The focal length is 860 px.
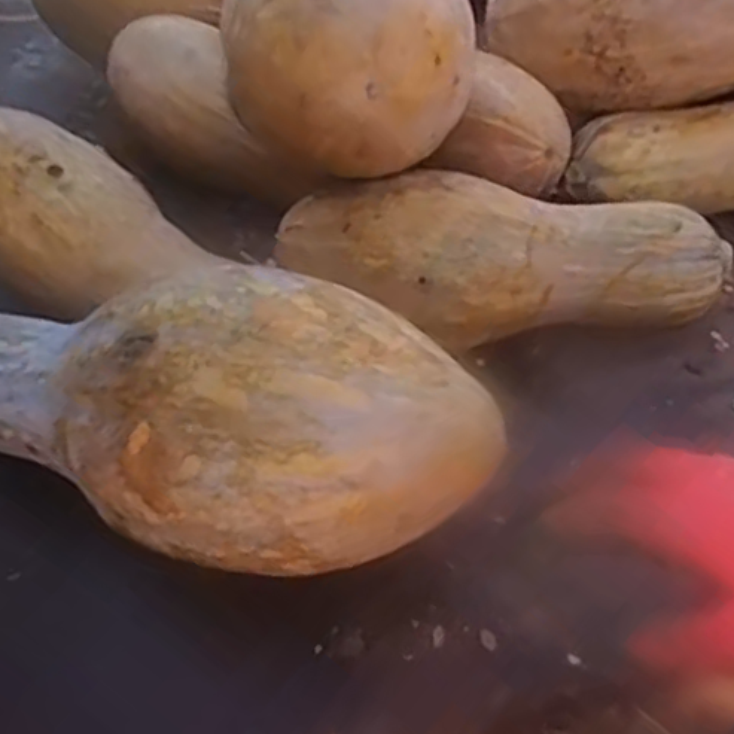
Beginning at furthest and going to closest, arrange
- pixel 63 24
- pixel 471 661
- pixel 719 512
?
pixel 63 24 → pixel 471 661 → pixel 719 512

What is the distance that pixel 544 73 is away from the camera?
0.665m

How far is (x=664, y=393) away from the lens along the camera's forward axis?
567 mm

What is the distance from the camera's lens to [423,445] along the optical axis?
38.8 cm

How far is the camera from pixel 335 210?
0.557m

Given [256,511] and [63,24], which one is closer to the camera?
[256,511]

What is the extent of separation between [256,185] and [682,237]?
1.107 ft

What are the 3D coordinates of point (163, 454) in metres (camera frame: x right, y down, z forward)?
(-0.096, 0.042, 0.404)

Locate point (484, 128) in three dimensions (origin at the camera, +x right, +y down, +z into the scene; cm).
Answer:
(8.4, -16.9, 61.8)

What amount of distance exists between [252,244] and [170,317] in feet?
1.067

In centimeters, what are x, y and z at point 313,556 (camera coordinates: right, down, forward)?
(-2.6, 9.1, 41.0)

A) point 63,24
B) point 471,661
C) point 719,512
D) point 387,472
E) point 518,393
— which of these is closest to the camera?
point 719,512

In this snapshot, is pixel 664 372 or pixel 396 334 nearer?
pixel 396 334

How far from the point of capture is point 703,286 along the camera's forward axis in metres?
0.563

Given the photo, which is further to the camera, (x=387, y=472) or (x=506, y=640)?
(x=506, y=640)

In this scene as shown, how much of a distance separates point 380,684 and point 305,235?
28.1cm

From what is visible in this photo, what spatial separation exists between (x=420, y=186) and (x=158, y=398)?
23.4 centimetres

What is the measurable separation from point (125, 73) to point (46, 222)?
197 mm

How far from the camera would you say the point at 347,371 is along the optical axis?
39.0 centimetres

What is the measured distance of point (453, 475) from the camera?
393 mm

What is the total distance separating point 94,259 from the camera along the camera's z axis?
1.884ft

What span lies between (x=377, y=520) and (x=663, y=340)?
12.09 inches

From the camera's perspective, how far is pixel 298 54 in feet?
1.570
